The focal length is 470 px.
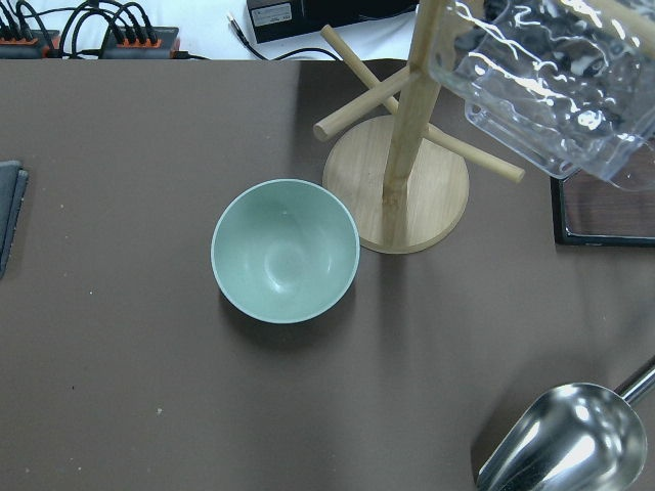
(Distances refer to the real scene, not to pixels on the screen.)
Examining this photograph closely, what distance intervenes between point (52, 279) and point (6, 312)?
0.179ft

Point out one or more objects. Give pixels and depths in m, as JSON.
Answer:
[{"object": "metal scoop", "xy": [567, 440], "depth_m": 0.415}]

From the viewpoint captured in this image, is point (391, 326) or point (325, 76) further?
point (325, 76)

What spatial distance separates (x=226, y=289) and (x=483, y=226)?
26.3 cm

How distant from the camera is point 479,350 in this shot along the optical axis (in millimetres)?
454

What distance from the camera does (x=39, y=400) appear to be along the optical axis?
17.90 inches

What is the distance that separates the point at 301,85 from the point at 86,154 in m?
0.25

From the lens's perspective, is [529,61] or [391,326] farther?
[391,326]

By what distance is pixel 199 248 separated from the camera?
487 millimetres

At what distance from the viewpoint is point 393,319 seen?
463 mm

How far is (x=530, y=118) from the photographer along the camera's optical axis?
21.8 centimetres

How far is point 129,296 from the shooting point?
47.7cm

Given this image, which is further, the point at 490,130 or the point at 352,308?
the point at 352,308

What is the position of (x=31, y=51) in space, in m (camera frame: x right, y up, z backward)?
(-0.394, 0.255, -0.623)

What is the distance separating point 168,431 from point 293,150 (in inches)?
12.03

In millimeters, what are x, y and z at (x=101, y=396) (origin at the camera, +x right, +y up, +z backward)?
(-218, -147, -454)

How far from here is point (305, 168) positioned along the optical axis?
505 mm

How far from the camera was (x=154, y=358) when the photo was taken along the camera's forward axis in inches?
18.15
